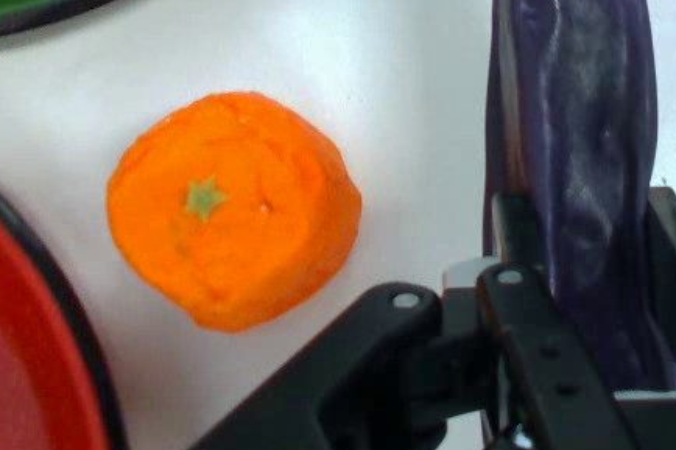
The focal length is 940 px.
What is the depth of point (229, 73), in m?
0.28
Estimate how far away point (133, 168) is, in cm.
22.7
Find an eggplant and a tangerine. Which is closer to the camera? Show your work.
Eggplant: at (570, 91), depth ≈ 18.4 cm
Tangerine: at (234, 206), depth ≈ 22.3 cm
Comparison: 18.4 < 22.3
Answer: eggplant
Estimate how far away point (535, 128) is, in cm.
18.4
